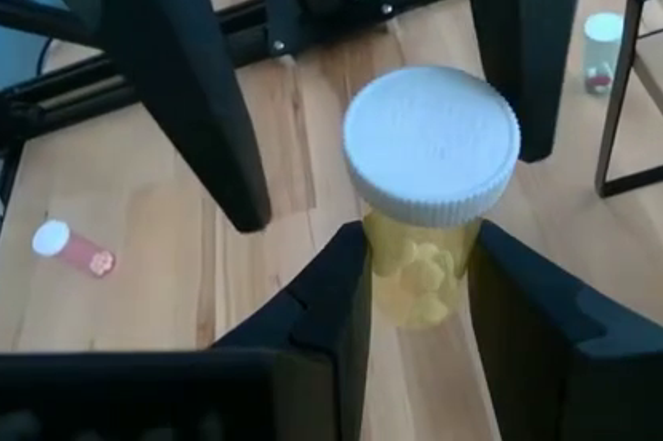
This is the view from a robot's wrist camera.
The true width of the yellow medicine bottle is 0.020 m.
